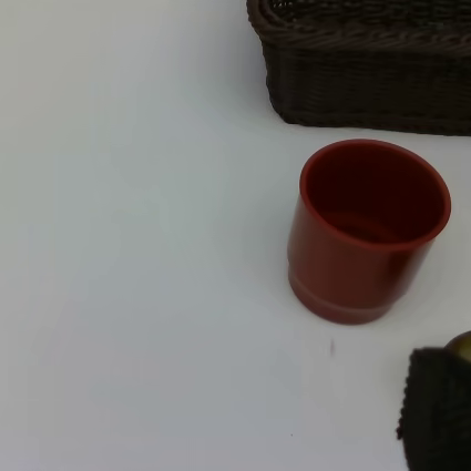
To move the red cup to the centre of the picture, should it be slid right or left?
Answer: left
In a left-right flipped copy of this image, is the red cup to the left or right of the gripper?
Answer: left
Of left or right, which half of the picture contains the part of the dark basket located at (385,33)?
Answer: right
